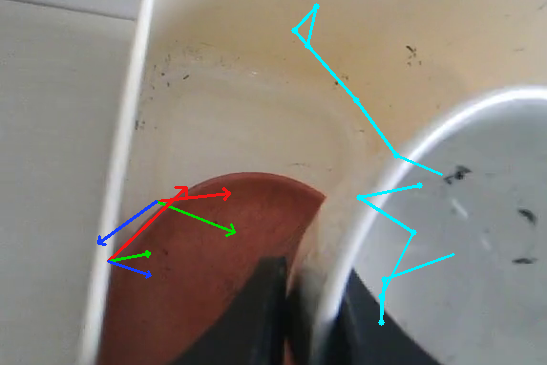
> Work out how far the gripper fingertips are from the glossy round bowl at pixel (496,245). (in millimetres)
75 millimetres
